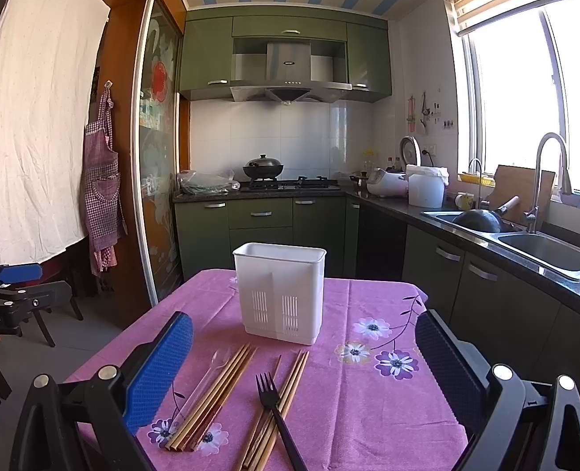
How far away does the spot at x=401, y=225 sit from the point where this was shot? 1.20 m
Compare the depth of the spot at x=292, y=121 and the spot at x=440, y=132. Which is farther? the spot at x=292, y=121
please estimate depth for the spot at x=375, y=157 2.40 m
